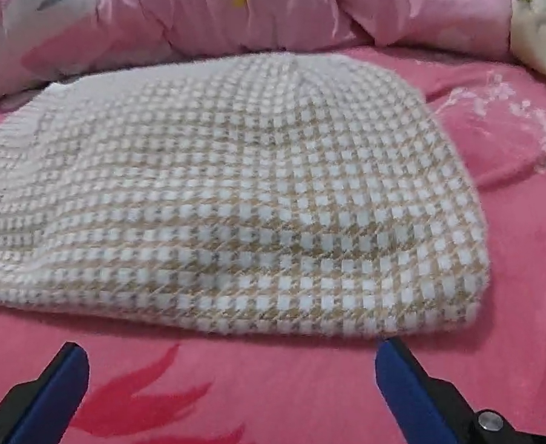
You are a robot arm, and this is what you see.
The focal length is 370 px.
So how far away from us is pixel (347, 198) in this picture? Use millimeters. 219 mm.
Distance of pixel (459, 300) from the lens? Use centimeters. 16.9 cm.
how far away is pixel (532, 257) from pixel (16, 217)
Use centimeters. 38.5 cm.
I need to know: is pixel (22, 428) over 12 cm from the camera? Nope.
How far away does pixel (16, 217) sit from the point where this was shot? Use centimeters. 24.3 cm.
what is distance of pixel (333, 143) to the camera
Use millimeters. 250 mm.
